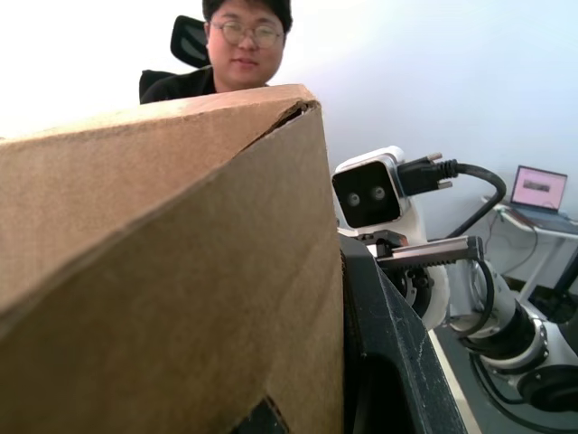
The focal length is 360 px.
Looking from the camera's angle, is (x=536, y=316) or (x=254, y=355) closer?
(x=254, y=355)

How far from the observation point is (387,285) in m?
0.07

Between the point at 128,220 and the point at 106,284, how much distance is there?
17 millimetres

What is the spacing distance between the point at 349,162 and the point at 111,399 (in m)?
0.21

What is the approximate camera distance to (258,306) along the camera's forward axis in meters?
0.06

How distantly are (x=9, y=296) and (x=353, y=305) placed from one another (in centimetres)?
5.6

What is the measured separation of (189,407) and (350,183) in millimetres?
192

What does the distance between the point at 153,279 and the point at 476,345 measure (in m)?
0.34

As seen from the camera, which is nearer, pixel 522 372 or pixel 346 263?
pixel 346 263

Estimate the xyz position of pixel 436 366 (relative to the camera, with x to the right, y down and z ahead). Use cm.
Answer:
(2.5, 2.6, 6.1)

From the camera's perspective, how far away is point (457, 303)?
267 mm

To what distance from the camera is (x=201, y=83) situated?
907 millimetres

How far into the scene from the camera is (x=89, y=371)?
0.124 feet

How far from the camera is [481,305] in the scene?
0.912ft

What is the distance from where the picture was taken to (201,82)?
0.91 meters

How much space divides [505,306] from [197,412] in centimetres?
31.0

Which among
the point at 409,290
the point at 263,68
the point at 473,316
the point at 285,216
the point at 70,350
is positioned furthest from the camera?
the point at 263,68

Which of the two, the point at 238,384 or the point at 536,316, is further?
the point at 536,316

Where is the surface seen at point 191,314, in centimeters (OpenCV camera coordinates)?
(-1.3, 1.3, 4.7)

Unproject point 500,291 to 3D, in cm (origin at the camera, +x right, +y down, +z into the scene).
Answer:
(16.9, 6.0, 28.2)

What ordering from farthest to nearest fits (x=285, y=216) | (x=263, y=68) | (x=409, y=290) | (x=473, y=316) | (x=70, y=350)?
(x=263, y=68), (x=473, y=316), (x=409, y=290), (x=285, y=216), (x=70, y=350)

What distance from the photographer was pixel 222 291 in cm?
5.1

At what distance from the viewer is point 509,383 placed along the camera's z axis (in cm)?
33.2
